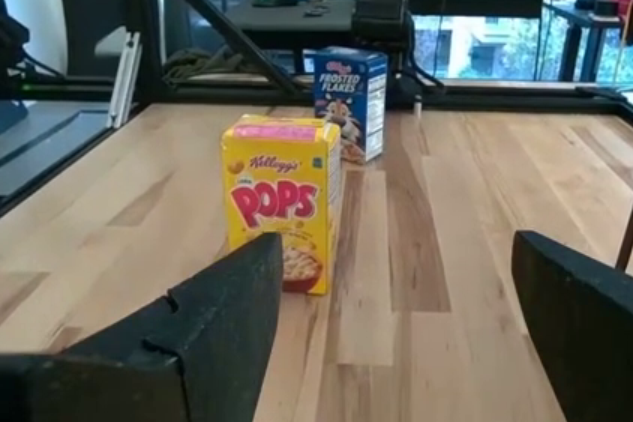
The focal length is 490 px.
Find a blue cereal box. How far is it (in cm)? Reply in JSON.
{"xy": [350, 69], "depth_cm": 53.8}
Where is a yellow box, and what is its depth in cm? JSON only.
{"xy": [279, 150], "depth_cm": 32.0}
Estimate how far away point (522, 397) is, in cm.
28.5
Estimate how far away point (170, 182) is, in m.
0.53
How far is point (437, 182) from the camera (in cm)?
53.6
